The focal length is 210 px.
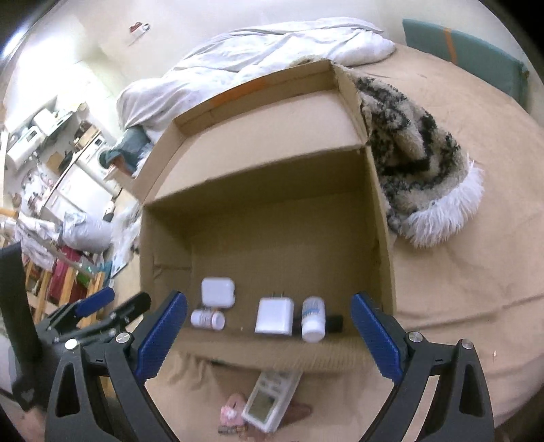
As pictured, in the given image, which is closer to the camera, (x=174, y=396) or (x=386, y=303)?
(x=386, y=303)

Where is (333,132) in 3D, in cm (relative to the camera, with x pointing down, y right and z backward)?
(-9.7, 5.9, -17.4)

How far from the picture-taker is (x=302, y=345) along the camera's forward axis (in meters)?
0.200

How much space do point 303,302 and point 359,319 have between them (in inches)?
6.22

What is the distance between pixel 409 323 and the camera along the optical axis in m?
0.189

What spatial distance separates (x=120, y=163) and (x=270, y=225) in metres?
0.492

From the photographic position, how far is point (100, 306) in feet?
0.566

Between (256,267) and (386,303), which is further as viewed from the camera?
(256,267)

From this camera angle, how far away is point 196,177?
21.9cm

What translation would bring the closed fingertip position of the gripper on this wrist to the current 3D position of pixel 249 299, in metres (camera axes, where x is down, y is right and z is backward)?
(0.051, -0.031, -0.148)

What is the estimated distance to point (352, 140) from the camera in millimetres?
158

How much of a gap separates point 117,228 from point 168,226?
0.257m

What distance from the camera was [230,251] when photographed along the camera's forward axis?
30.1 cm

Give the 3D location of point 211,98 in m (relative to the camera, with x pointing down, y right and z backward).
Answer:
(-0.226, -0.098, -0.282)

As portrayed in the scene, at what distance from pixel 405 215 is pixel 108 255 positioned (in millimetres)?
2135

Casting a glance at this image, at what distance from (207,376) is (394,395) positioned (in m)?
0.284

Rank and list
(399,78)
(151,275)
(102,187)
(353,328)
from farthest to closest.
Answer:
(102,187) > (399,78) > (151,275) > (353,328)

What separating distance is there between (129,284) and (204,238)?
1.250 m

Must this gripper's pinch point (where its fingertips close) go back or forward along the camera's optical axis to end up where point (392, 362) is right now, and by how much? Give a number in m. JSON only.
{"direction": "back", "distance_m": 0.071}

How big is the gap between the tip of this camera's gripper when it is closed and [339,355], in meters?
0.099

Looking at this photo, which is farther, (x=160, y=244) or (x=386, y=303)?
(x=160, y=244)

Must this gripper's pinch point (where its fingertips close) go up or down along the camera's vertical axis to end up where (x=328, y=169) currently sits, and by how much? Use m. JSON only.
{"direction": "up", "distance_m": 0.101}

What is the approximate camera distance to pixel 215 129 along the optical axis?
0.292 m

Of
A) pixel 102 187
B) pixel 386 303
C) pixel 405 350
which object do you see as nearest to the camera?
pixel 405 350

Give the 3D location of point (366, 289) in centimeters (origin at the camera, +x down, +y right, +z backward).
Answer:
(6.3, 11.3, -22.4)

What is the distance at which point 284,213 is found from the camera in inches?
10.91

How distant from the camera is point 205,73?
839 mm
